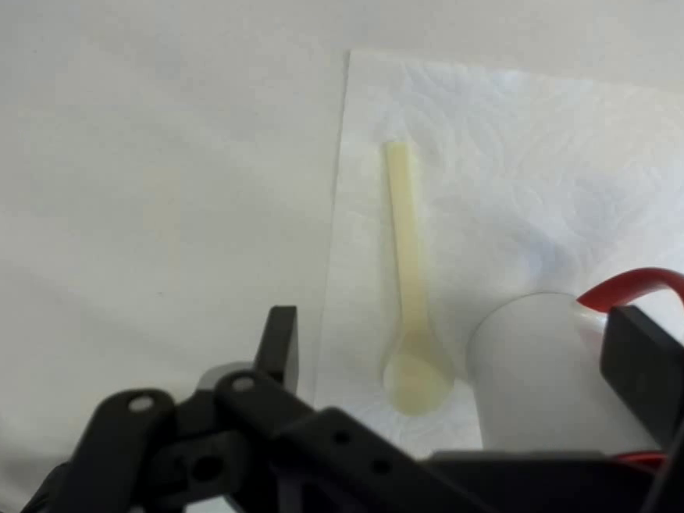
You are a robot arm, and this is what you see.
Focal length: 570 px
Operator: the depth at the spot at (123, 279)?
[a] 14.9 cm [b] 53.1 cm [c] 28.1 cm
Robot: [c]
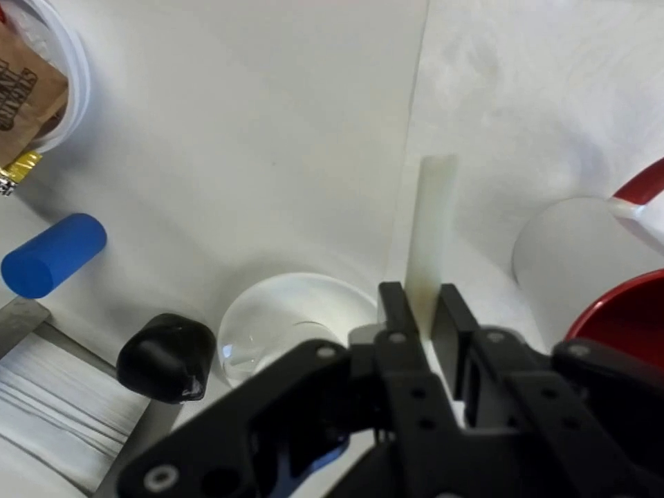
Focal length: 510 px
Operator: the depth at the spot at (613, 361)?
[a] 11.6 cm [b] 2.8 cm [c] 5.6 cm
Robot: [a]
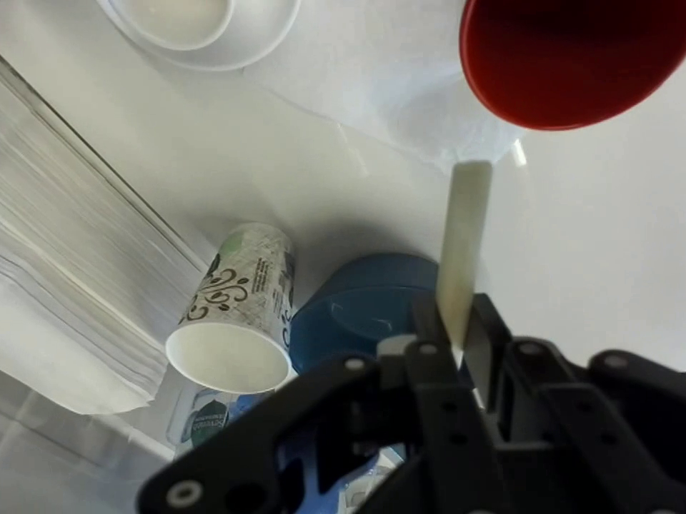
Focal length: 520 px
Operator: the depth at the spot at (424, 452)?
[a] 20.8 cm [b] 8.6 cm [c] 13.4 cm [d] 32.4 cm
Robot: [b]
